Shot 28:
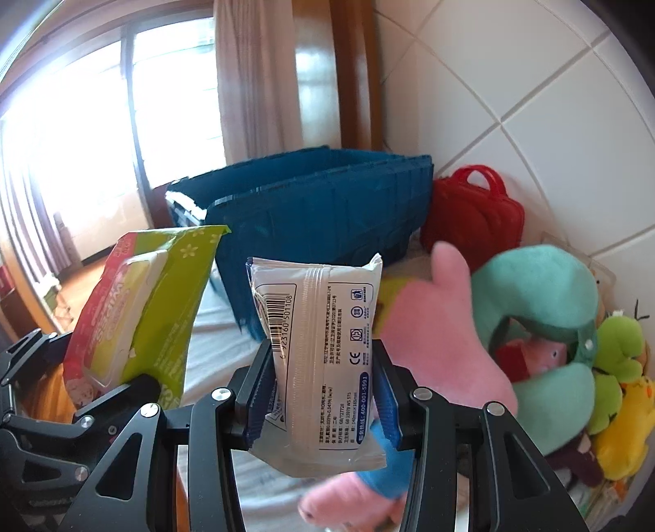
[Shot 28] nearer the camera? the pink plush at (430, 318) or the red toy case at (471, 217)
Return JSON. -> {"estimate": "pink plush"}
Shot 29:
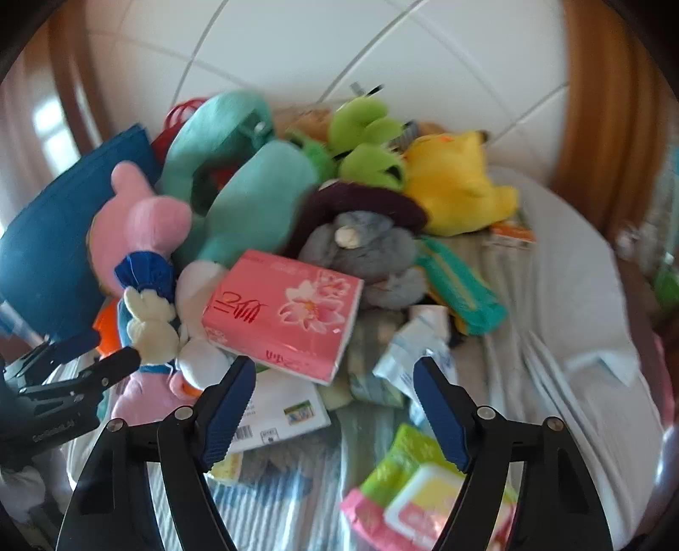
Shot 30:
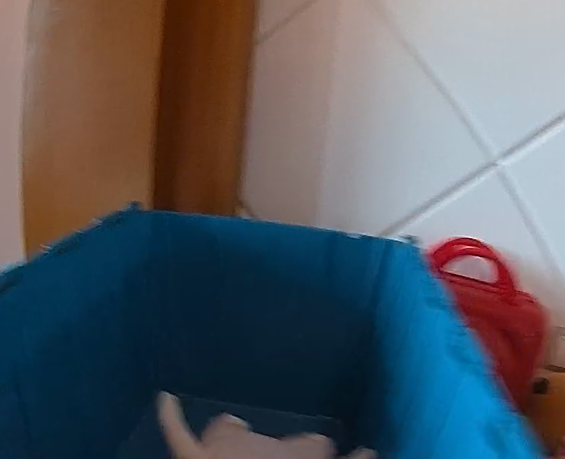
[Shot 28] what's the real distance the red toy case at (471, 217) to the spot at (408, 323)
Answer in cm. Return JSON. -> {"estimate_cm": 44.1}
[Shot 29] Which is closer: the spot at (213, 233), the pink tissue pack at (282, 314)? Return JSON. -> {"estimate": "pink tissue pack at (282, 314)"}
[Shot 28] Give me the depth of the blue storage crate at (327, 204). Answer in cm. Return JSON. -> {"estimate_cm": 37.6}
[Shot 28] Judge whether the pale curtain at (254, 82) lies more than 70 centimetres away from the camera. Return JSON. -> {"estimate": true}
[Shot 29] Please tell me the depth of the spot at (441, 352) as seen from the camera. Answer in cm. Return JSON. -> {"estimate_cm": 19.9}
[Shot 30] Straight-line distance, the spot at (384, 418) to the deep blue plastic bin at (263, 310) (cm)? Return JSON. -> {"estimate_cm": 26.0}
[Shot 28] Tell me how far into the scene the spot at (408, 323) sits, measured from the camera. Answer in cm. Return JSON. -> {"estimate_cm": 25.4}
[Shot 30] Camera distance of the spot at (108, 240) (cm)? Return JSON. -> {"estimate_cm": 54.1}
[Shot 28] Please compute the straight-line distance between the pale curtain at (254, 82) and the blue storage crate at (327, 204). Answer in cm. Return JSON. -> {"estimate_cm": 147.0}
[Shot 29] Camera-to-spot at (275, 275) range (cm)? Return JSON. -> {"estimate_cm": 21.8}
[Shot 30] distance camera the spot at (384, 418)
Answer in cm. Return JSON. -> {"estimate_cm": 47.3}
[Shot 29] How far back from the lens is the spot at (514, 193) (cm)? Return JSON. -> {"estimate_cm": 36.1}
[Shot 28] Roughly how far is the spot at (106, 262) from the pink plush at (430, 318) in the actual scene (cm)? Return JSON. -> {"estimate_cm": 29.8}
